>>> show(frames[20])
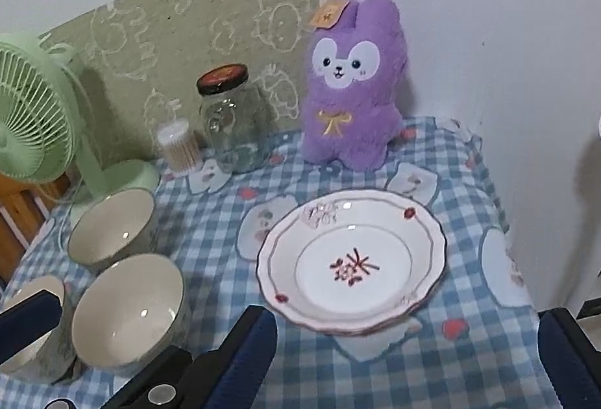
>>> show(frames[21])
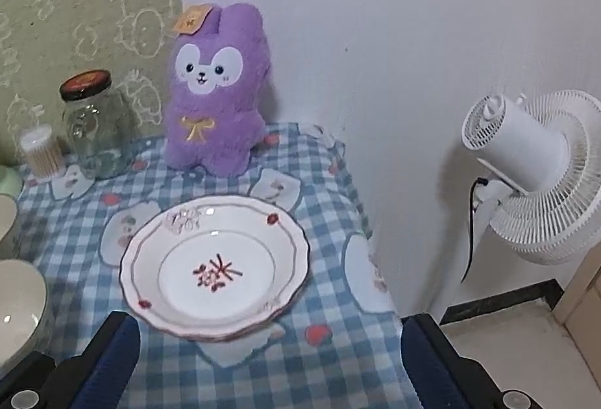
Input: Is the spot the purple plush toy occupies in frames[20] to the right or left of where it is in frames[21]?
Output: Right
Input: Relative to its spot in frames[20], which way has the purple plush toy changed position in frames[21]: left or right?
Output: Left
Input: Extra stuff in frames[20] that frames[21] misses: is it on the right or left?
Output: Left
